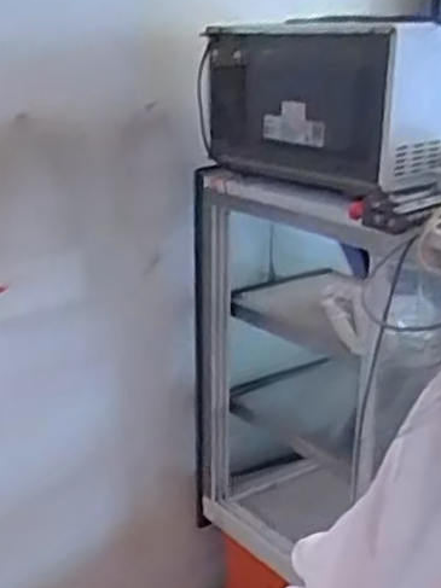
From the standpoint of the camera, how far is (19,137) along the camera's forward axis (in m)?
1.539

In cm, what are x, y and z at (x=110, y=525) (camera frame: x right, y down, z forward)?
(-27.7, 58.4, 199.0)

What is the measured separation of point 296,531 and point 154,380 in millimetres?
487

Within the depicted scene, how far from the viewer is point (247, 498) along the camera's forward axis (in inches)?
78.33

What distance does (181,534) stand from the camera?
2.142 metres

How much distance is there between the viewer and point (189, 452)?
6.804ft

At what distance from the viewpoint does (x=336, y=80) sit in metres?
1.403

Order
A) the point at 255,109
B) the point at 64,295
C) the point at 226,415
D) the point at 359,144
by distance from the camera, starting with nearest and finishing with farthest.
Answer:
1. the point at 359,144
2. the point at 255,109
3. the point at 64,295
4. the point at 226,415

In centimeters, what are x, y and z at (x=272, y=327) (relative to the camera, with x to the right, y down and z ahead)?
(11.6, 7.8, 184.7)

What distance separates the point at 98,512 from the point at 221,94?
1.027 metres

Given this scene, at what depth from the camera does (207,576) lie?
2215 mm

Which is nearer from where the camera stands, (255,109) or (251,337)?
(255,109)

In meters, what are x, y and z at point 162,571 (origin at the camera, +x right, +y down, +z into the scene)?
(-0.156, 0.751, 2.128)

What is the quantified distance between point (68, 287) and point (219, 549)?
94.3 cm

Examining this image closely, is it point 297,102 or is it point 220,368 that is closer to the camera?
point 297,102

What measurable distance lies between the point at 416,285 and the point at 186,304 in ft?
2.430

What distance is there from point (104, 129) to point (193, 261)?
1.194 feet

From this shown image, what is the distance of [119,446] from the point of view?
194.3cm

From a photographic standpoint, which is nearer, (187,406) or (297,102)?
(297,102)

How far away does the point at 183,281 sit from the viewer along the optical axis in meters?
1.874

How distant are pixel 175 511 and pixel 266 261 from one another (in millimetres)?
707

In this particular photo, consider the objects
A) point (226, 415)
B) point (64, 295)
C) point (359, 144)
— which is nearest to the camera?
point (359, 144)

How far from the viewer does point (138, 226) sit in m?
1.768
